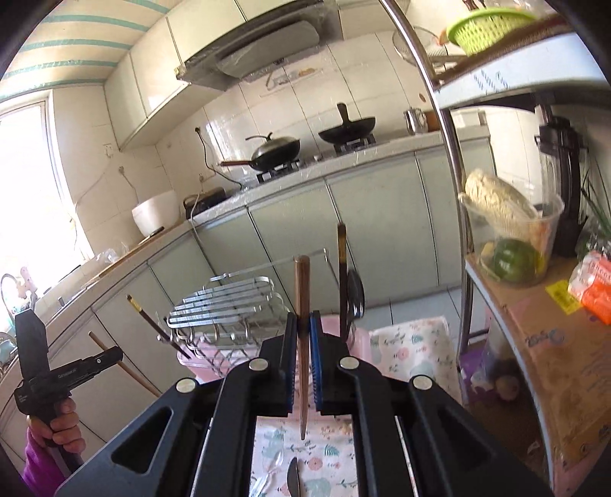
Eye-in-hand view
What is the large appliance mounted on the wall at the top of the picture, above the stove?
It is a range hood.
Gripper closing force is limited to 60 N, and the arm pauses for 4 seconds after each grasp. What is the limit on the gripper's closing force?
60 N
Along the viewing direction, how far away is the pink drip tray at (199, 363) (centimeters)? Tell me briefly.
30.1 cm.
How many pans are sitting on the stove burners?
There are two pans on the burners.
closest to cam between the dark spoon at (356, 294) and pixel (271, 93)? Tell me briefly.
The dark spoon at (356, 294) is nearer.
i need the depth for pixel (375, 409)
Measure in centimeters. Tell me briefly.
The camera is 5.7 cm from pixel (375, 409).
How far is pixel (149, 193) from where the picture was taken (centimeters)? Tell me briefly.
Depth: 149.2 cm.
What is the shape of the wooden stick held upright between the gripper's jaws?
It is long, straight and thin.
